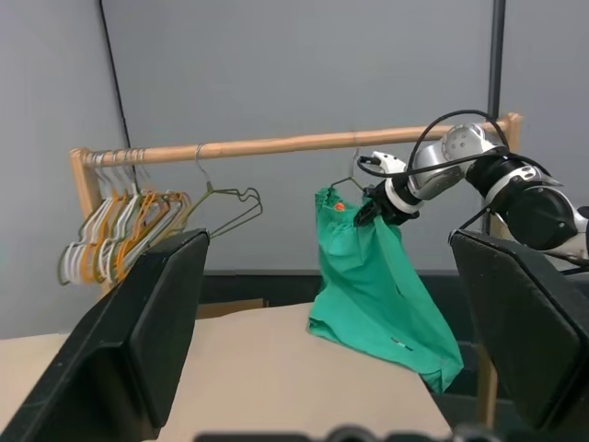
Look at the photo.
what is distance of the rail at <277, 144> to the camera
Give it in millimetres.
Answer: roughly 686 mm
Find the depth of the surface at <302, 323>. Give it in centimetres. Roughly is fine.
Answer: roughly 65 cm
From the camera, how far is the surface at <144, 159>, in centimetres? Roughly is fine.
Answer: roughly 67 cm
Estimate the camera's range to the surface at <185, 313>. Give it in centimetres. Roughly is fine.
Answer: roughly 8 cm
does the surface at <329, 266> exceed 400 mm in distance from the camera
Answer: yes
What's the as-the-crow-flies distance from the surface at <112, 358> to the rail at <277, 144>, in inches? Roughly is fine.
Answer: roughly 26 in
